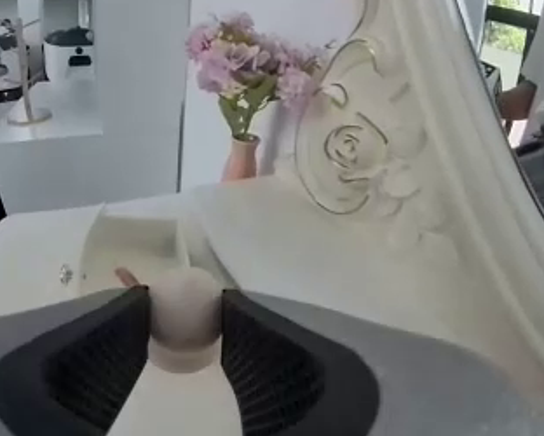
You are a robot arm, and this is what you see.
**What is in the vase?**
Pink flowers with green leaves

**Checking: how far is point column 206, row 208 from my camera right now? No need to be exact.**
297 mm.

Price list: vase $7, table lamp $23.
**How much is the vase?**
$7

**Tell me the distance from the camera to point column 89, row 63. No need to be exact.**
1311 mm.

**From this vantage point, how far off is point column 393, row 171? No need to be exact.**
238 mm.

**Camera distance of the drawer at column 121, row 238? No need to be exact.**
293 mm.

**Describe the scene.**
A gripper with black fingers holds a pale, rounded object above a white piece of furniture with a small open compartment. Behind it stand a vase of pink flowers and an ornate white carved frame. Some equipment sits on a white surface in the background.

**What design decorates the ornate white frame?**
A carved rose with swirls

